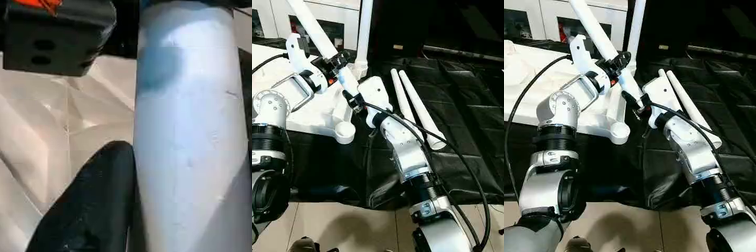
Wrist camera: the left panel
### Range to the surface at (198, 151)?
3.6 in.

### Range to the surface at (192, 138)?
3.7 in.

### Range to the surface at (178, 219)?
3.3 in.

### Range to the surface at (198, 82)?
4.0 in.

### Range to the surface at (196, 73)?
4.0 in.

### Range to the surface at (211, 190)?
3.4 in.

